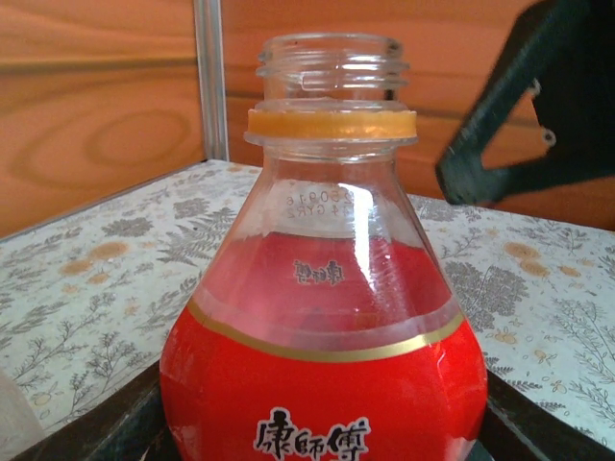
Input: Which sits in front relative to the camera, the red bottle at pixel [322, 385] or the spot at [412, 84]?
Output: red bottle at pixel [322, 385]
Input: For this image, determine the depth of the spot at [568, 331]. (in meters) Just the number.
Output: 0.326
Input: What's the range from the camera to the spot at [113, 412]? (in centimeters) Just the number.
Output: 6.0
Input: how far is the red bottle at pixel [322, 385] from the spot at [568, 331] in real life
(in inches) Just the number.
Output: 14.2
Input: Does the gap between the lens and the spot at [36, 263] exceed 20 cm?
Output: Yes.
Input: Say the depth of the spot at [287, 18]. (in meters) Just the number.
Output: 0.642
